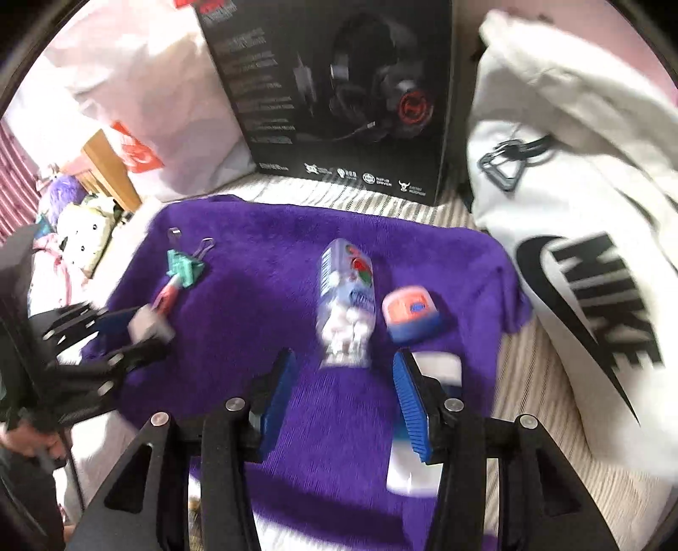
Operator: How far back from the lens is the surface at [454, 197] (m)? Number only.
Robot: 0.230
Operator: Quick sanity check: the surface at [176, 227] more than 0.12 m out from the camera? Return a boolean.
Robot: true
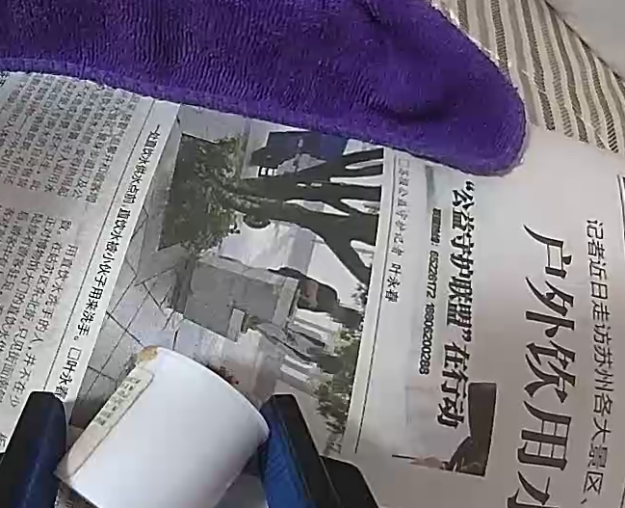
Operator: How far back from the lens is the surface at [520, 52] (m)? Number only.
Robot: 0.215
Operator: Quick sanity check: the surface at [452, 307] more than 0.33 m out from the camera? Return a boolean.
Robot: false
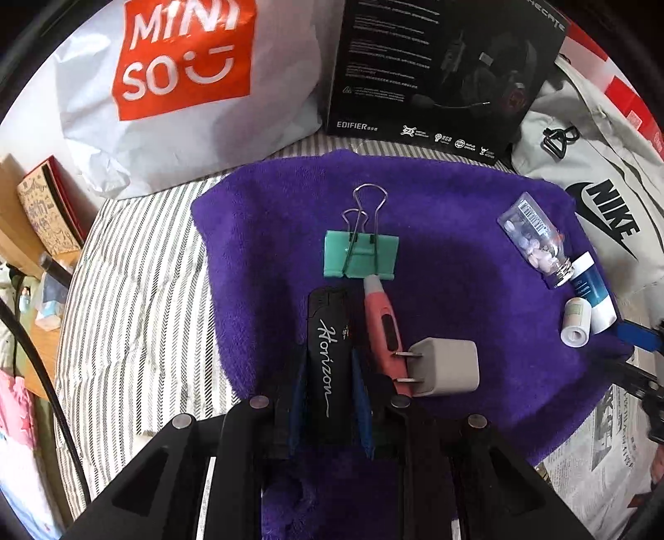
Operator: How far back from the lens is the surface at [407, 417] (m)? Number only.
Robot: 0.067
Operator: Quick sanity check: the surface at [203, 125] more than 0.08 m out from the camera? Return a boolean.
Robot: true
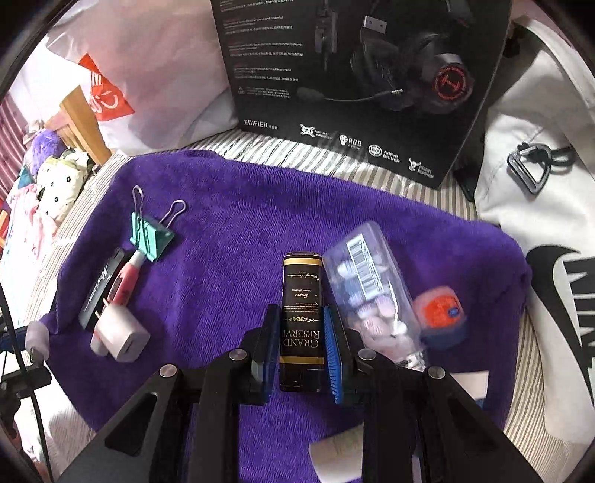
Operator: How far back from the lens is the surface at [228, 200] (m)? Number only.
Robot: 0.155
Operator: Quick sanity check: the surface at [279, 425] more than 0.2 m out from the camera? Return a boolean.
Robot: false
